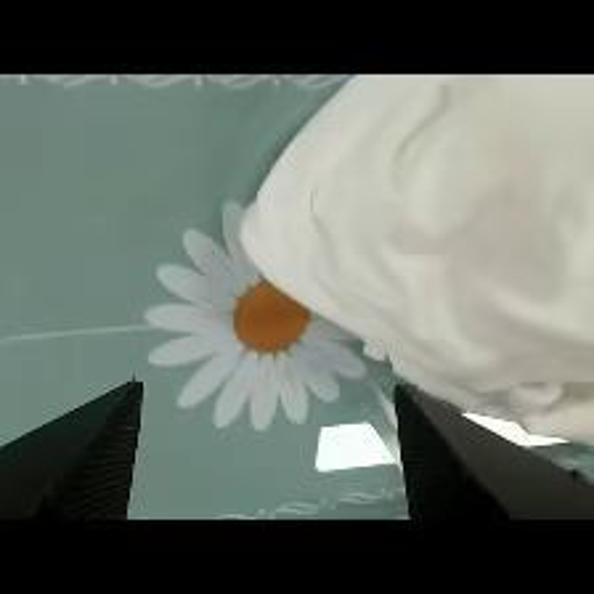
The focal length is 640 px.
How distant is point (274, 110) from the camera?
28.7cm

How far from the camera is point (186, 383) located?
0.987 ft

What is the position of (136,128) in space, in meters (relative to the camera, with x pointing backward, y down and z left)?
(-0.270, -0.076, 0.059)

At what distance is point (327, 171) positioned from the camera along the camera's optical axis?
29.2cm

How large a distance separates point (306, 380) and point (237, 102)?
13.8 centimetres

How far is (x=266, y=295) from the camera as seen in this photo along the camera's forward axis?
0.304m

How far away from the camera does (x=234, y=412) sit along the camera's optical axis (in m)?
0.313

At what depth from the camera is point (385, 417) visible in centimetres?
34.3

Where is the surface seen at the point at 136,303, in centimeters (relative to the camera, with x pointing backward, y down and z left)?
(-28.5, -0.2, 6.3)

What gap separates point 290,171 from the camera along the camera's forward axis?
0.289m

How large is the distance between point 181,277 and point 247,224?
0.039 metres

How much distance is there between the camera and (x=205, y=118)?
0.913 ft

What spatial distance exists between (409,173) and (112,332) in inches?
6.07

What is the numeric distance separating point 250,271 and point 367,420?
106 millimetres

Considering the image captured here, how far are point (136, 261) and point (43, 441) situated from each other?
198 millimetres

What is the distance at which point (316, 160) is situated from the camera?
11.41 inches

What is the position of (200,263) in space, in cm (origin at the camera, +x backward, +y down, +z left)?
(-29.0, -2.0, 3.5)

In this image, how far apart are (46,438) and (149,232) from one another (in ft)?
0.650
